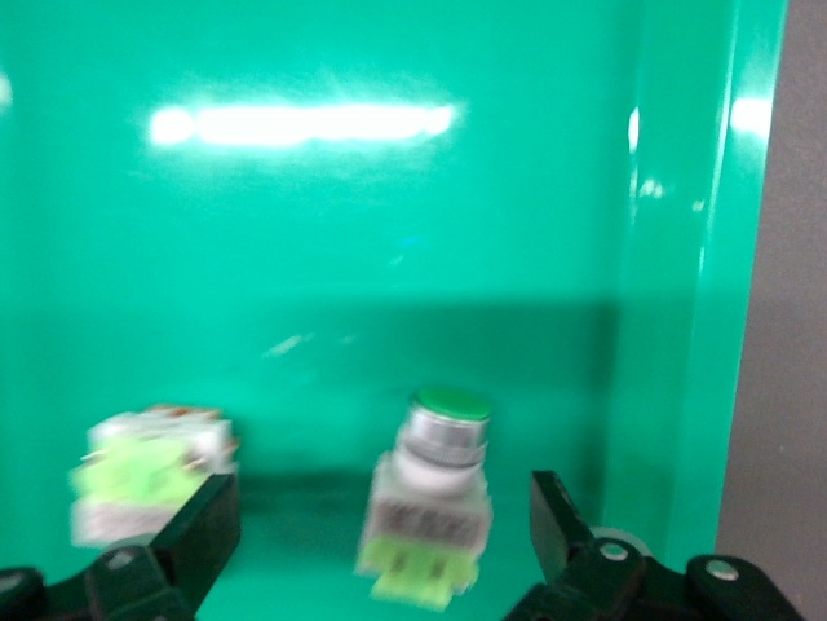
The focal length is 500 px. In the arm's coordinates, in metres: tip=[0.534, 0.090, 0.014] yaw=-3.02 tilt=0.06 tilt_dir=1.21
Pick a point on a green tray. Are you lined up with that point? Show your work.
Green tray: at (540, 252)
Spot straight below the gripper: (386, 505)
Gap right in the image ≈ 0.052 m
Gap up in the image ≈ 0.081 m
Image right, in the arm's axes = (cos(yaw), sin(yaw)) = (cos(-3.02), sin(-3.02)) = (-0.993, -0.121)
Image up, in the arm's axes = (-sin(yaw), cos(yaw)) = (0.121, -0.993)
Move = gap right × image right + gap up × image up = 0.052 × (-0.993, -0.121) + 0.081 × (0.121, -0.993) = (-0.042, -0.087) m
New position = tip + move = (0.534, 0.090) + (-0.042, -0.087) = (0.492, 0.003) m
Length of the move = √((-0.042)² + (-0.087)²) = 0.097 m
Lined up (within 0.02 m)? 0.097 ≥ 0.02, so no
